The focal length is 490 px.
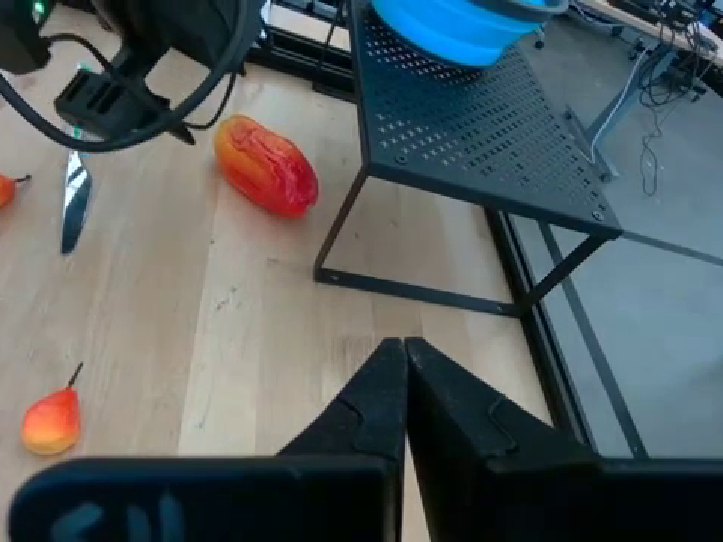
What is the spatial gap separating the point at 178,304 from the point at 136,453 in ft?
0.356

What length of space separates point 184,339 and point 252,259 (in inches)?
3.66

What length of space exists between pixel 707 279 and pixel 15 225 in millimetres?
2988

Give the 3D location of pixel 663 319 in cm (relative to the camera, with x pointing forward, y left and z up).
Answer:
(214.4, -132.8, -21.5)

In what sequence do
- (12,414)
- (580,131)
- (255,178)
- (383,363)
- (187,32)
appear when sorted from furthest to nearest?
(580,131) > (255,178) > (187,32) > (12,414) > (383,363)

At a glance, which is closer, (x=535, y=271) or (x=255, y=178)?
(x=255, y=178)

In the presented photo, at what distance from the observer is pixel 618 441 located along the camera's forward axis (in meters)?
1.606

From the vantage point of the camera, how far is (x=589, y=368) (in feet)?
5.829

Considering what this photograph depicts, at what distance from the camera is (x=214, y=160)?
459 mm

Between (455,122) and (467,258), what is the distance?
0.530 feet

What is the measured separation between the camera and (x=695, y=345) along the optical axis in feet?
6.929

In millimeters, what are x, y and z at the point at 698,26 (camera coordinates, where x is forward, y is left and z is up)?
(2334, -1610, 1171)

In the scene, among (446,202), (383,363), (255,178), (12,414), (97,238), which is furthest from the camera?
(446,202)

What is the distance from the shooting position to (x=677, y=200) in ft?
9.867

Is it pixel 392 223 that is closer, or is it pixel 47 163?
pixel 47 163

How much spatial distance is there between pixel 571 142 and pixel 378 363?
16.94 inches

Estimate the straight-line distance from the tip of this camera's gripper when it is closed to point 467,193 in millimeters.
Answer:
253

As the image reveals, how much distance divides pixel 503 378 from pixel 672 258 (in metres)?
2.583

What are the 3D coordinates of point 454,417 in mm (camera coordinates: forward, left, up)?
(68, -13, -20)

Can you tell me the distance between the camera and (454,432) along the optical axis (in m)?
0.067

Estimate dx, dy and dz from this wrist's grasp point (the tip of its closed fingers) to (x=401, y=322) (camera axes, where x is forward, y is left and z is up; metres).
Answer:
(0.311, -0.026, -0.026)

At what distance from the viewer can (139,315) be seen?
33.4 cm

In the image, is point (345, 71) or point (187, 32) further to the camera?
point (345, 71)

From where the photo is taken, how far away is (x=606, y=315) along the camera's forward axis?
2012 millimetres

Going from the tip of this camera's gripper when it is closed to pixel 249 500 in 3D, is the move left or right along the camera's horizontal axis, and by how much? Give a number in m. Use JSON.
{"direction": "left", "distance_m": 0.017}

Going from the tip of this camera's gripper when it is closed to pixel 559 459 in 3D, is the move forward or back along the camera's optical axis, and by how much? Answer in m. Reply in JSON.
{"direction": "back", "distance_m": 0.054}

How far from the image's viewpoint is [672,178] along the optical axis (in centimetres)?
321.1
